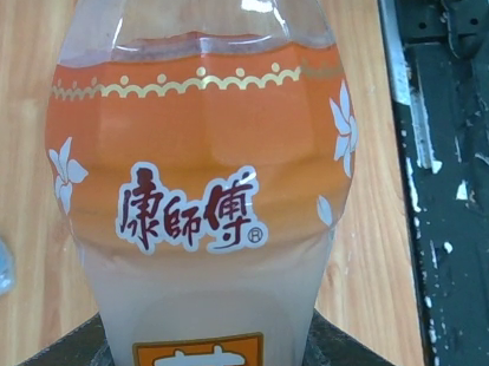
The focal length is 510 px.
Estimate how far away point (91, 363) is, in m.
0.09
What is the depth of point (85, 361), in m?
0.09
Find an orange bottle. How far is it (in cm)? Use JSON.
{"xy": [201, 164], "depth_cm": 6.9}
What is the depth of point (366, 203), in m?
0.38
